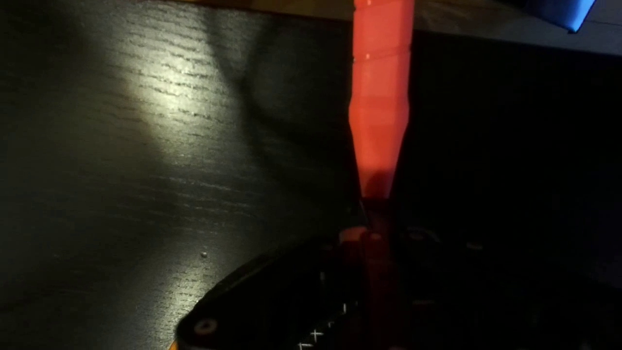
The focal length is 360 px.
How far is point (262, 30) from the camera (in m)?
0.169
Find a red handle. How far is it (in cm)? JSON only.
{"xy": [383, 16], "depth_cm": 14.0}
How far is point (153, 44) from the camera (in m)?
0.173
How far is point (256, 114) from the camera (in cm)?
18.3
